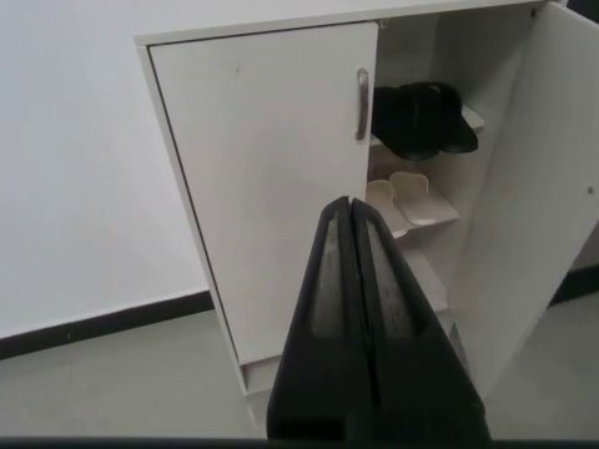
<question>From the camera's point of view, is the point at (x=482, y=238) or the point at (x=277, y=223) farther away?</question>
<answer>the point at (x=482, y=238)</answer>
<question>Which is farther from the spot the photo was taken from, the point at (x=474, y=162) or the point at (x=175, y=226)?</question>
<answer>the point at (x=175, y=226)</answer>
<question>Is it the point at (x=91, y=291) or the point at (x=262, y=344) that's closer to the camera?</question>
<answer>the point at (x=262, y=344)</answer>
